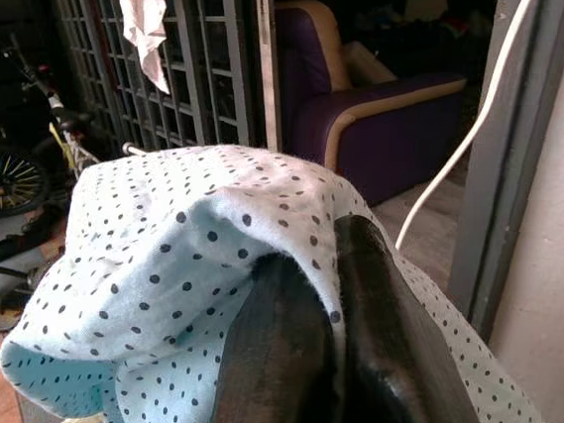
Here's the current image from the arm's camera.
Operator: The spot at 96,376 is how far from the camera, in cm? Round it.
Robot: about 13 centimetres
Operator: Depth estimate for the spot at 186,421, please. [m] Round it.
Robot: about 0.10 metres
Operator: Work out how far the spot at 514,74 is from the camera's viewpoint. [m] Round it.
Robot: about 0.53 metres
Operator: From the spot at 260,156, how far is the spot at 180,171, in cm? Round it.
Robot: about 3 centimetres
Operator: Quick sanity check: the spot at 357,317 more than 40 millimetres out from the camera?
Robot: yes
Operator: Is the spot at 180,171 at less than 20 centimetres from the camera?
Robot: yes
